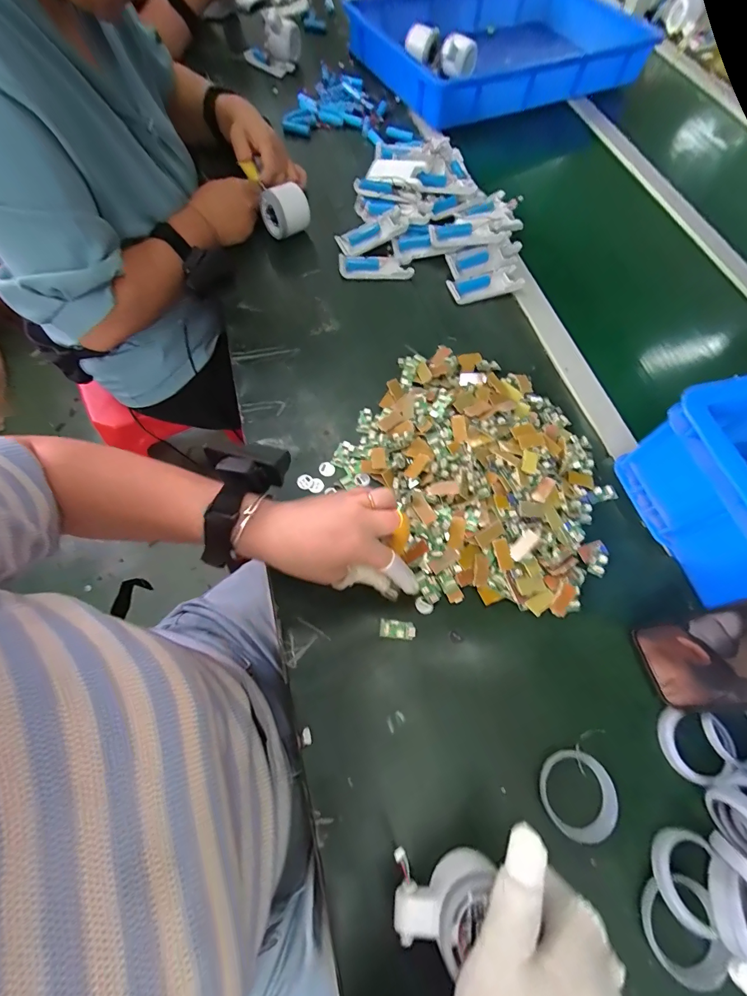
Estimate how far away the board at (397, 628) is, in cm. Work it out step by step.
Opposite edges: (379, 628), (416, 632)
Real size ≈ 3.4 cm
Size in pixels = √((416 - 379)² + (632 - 628)²) = 37 px
Focal length ≈ 390 px
Depth = focal length × real size / size in pixels = 390 × 3.4 / 37 = 35.8 cm
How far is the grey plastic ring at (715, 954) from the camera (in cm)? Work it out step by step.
Opposite edges: (652, 877), (698, 992)
Real size ≈ 9.0 cm
Size in pixels = √((698 - 652)² + (992 - 877)²) = 124 px
Depth = focal length × real size / size in pixels = 390 × 9.0 / 124 = 28.3 cm
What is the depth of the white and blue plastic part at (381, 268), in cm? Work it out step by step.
Opposite edges: (338, 266), (413, 269)
Real size ≈ 11.0 cm
Size in pixels = √((413 - 338)² + (269 - 266)²) = 75 px
Depth = focal length × real size / size in pixels = 390 × 11.0 / 75 = 57.2 cm
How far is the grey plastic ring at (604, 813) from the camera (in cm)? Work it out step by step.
Opposite edges: (578, 747), (579, 844)
Real size ≈ 7.8 cm
Size in pixels = √((579 - 578)² + (844 - 747)²) = 97 px
Depth = focal length × real size / size in pixels = 390 × 7.8 / 97 = 31.4 cm
